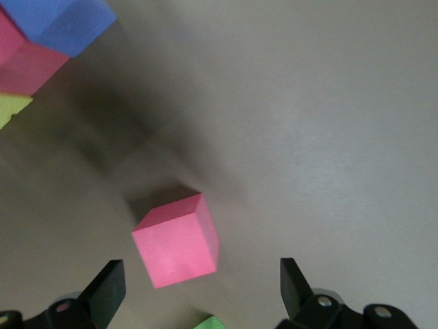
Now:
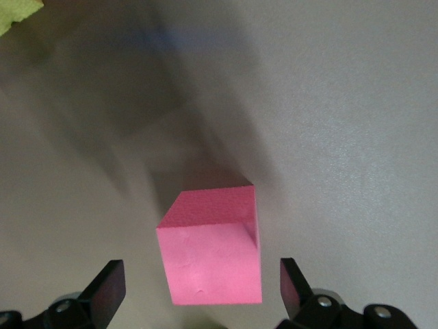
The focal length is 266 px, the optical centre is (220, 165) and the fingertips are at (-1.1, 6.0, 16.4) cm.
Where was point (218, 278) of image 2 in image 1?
[182, 260]
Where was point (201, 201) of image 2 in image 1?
[163, 210]
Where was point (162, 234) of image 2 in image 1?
[136, 235]
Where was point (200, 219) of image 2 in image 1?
[162, 220]
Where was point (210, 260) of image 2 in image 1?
[173, 247]
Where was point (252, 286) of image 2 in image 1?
[206, 259]
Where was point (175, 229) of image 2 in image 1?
[145, 230]
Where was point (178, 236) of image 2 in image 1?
[147, 234]
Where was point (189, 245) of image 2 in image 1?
[157, 239]
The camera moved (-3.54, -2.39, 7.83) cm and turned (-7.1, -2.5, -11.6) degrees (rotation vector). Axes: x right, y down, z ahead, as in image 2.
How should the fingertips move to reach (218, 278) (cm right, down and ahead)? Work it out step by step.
Match in image 1: (182, 260)
Lens distortion: small
With the camera's turn undone = (182, 260) rotated by (7.1, 2.5, 11.6) degrees = (180, 216)
Shift in y = 216 - 278 = -62 px
Pixels from centre = 216 - 165 = 51 px
Depth = (focal length * move down - pixels from centre * move ahead) / shift = (266 * (-2.39) - 51 * 7.83) / (-62) = (-635.74 - 399.33) / (-62) = -1035.07 / (-62) = 16.7 cm
Right of the camera = (x - centre x) * depth / focal length = (218 - 220) * 16.7 / 266 = -0.1 cm
Down from the camera = (y - centre y) * depth / focal length = (278 - 165) * 16.7 / 266 = 7.1 cm
Offset = (right, down, depth) - fingertips = (-0.1, 7.1, 16.7) - (-1.1, 6.0, 16.4) = (1.0, 1.1, 0.3) cm
If I closed now, would that point be between the fingertips? maybe
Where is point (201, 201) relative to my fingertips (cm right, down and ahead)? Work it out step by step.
Match in image 1: (163, 210)
Lens distortion: small
With the camera's turn undone = (163, 210) rotated by (7.1, 2.5, 11.6) degrees = (171, 166)
Shift in y = 166 - 201 = -35 px
Pixels from centre = 166 - 165 = 1 px
Depth = (focal length * move down - pixels from centre * move ahead) / shift = (266 * (-2.39) - 1 * 7.83) / (-35) = (-635.74 - 7.83) / (-35) = -643.57 / (-35) = 18.4 cm
Right of the camera = (x - centre x) * depth / focal length = (201 - 220) * 18.4 / 266 = -1.3 cm
Down from the camera = (y - centre y) * depth / focal length = (201 - 165) * 18.4 / 266 = 2.5 cm
Offset = (right, down, depth) - fingertips = (-1.3, 2.5, 18.4) - (-1.1, 6.0, 16.4) = (-0.2, -3.5, 2.0) cm
If I closed now, would that point be between the fingertips? no
